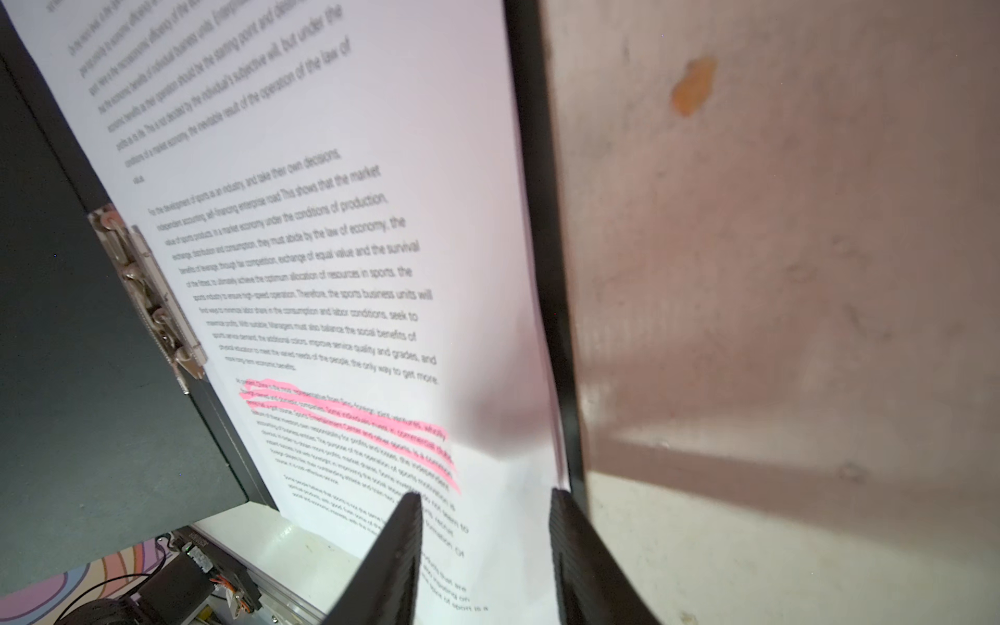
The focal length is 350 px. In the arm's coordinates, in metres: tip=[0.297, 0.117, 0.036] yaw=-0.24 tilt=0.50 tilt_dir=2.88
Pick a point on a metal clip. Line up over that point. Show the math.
Metal clip: pixel (137, 267)
Where the gripper would land: (511, 453)
Gap right in the picture ≈ -0.201 m
Gap up in the picture ≈ 0.029 m
Picture right, in the arm's axes = (cos(yaw), sin(yaw)) = (cos(-0.24), sin(-0.24)) = (0.971, -0.238)
Picture up, in the arm's axes = (-sin(yaw), cos(yaw)) = (0.238, 0.971)
Move = gap right × picture right + gap up × picture up = -0.201 × (0.971, -0.238) + 0.029 × (0.238, 0.971) = (-0.188, 0.076) m
Goal = tip + move = (0.297, 0.117) + (-0.188, 0.076) = (0.109, 0.193) m
Length of the move = √((-0.188)² + 0.076²) = 0.203 m
Lined up already (within 0.02 m)? 0.203 ≥ 0.02, so no
